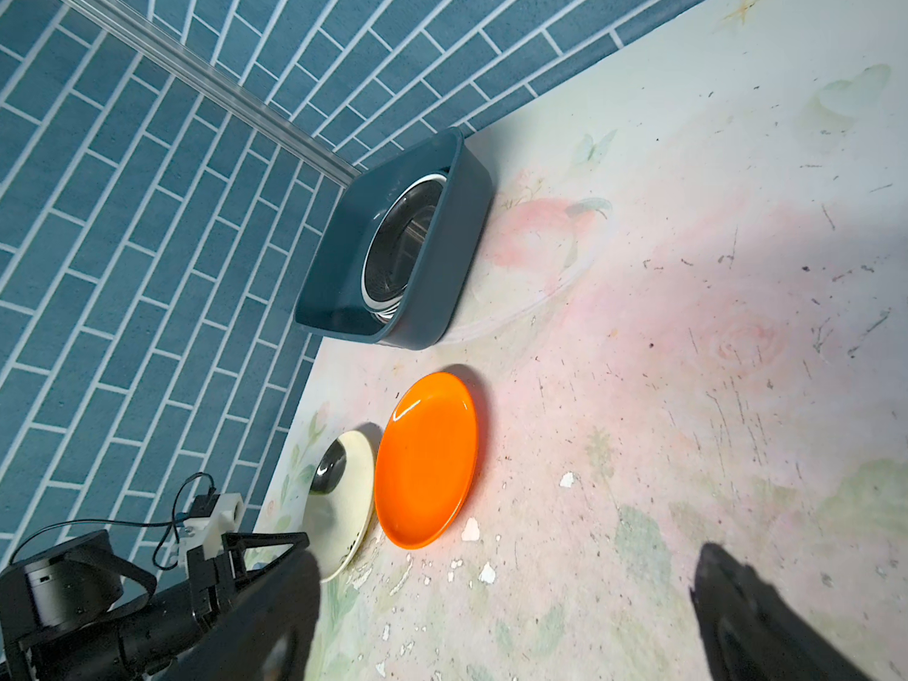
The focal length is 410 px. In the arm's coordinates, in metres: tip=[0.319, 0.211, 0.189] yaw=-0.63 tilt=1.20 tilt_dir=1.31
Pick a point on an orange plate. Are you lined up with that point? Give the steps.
Orange plate: pixel (426, 459)
Spot straight below the gripper: (741, 594)
Gap right in the picture: about -0.252 m
Gap up in the picture: about 0.117 m
Picture right, in the arm's axes = (cos(yaw), sin(yaw)) = (cos(-0.63), sin(-0.63)) = (0.808, -0.589)
Picture up, in the arm's axes = (-sin(yaw), cos(yaw)) = (0.589, 0.808)
Move = gap right * picture right + gap up * picture up = -0.252 * (0.808, -0.589) + 0.117 * (0.589, 0.808) = (-0.135, 0.243) m
New position = tip + move = (0.319, 0.211) + (-0.135, 0.243) = (0.184, 0.454) m
Distance to move = sqrt((-0.135)^2 + 0.243^2) = 0.278 m
Lined up (within 0.02 m)? 0.278 >= 0.02, so no
